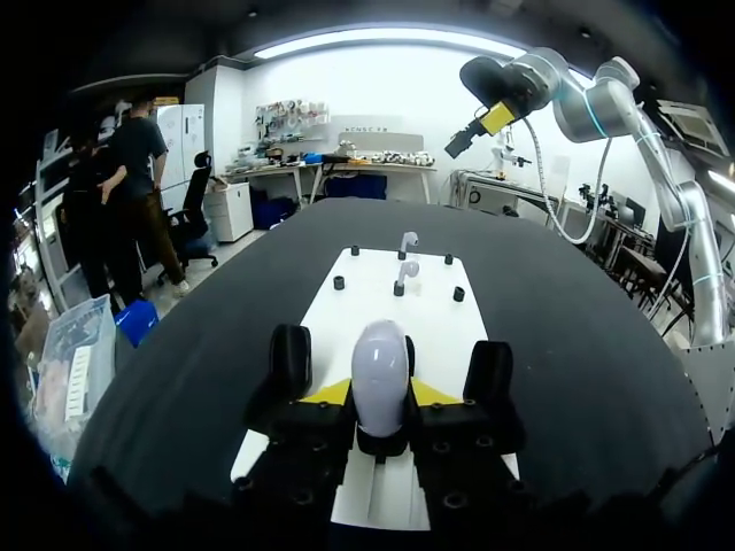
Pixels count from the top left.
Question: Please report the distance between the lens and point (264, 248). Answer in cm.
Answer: 34.6 centimetres

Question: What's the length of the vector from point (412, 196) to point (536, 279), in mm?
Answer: 2811 millimetres

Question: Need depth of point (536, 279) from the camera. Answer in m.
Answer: 0.302 metres

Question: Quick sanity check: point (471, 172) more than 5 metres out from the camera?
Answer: nope

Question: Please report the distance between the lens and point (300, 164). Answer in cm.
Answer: 234.3 centimetres

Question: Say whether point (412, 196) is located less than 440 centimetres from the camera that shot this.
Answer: yep

